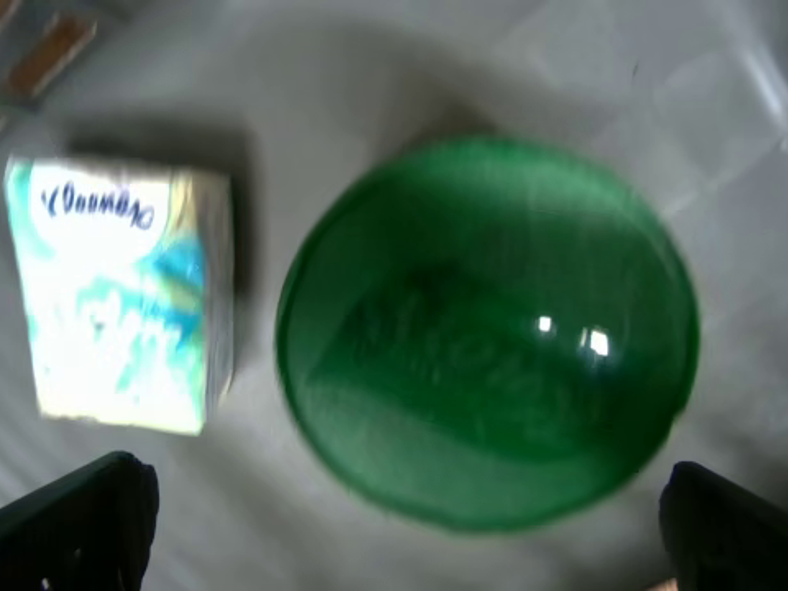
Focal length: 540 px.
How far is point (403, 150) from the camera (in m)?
0.155
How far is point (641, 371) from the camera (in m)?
0.078
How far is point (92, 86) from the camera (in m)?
0.147
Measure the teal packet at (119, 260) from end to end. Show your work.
Physical size ≈ 7.4 cm
Opposite edges: (119, 161), (119, 424)
Size in the image = 424 - 161 = 263 px
